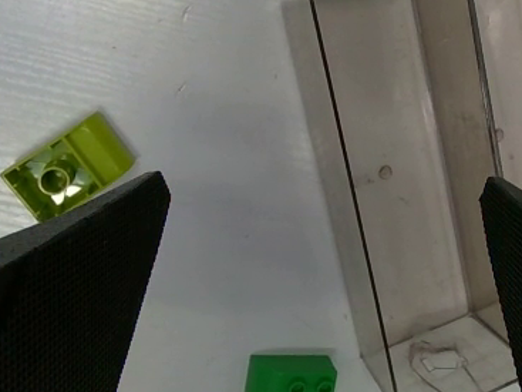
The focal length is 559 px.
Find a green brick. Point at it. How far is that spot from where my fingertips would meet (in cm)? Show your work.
Where the fingertips would meet: pixel (321, 184), depth ≈ 14.9 cm
Green brick: pixel (290, 389), depth ≈ 29.9 cm
Forward = object depth - fingertip depth = 29.9 - 14.9 = 15.0 cm
Right of the fingertips ≈ -2.3 cm
Down from the fingertips ≈ 12.9 cm
Total distance = √(forward² + right² + down²) = √(15.0² + (-2.3)² + 12.9²) = 19.9 cm
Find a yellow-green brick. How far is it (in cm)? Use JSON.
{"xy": [68, 171], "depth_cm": 25.7}
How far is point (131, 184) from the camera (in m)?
0.13
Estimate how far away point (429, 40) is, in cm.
31.9
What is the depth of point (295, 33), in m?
0.30
